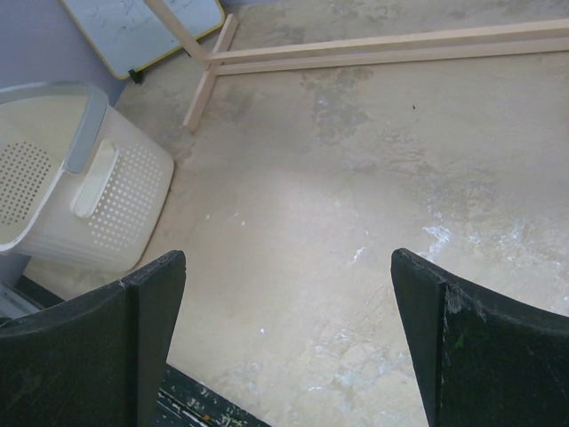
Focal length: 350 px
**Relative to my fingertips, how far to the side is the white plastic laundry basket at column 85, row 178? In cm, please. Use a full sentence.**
To be in line with the white plastic laundry basket at column 85, row 178, the fingertips should slide 28.0 centimeters left.

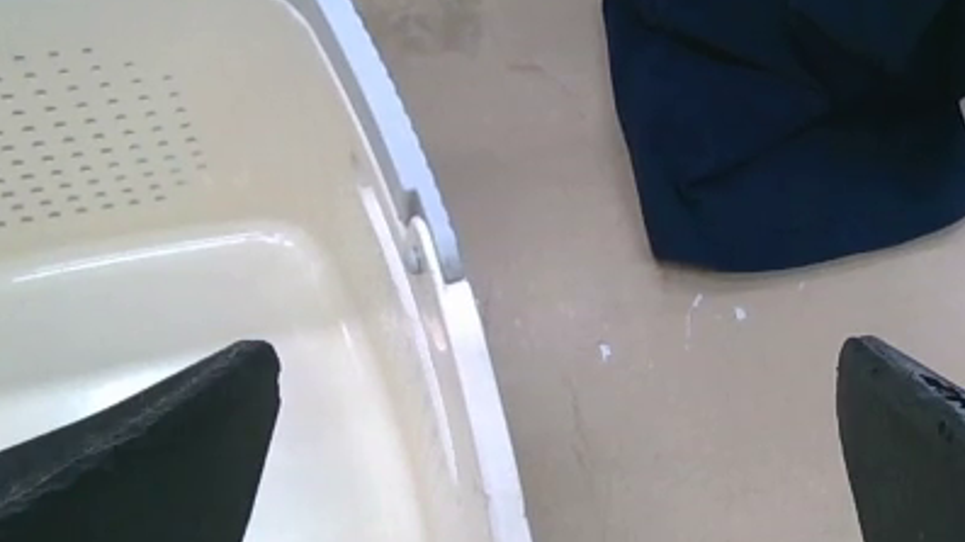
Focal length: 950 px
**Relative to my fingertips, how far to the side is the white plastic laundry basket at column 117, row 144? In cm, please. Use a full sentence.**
To be in line with the white plastic laundry basket at column 117, row 144, the fingertips should slide 17.5 centimeters left.

